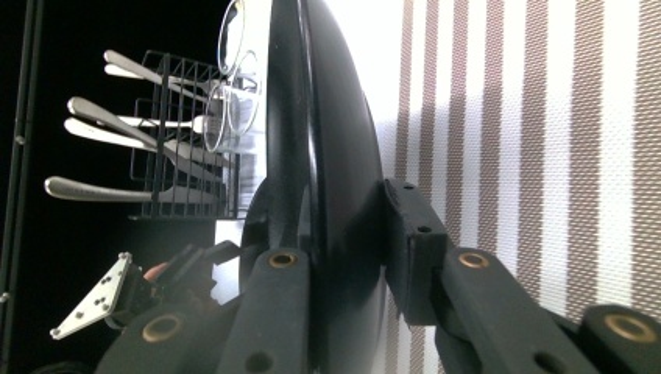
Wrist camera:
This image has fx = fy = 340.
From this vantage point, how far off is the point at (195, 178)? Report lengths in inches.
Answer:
19.8 inches
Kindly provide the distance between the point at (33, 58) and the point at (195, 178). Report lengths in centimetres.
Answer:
81.2 centimetres
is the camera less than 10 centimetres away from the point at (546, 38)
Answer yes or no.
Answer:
No
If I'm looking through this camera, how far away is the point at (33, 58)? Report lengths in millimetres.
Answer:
920 millimetres
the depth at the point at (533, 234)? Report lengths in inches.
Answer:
6.6 inches
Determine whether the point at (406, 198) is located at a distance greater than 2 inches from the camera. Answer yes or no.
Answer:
Yes
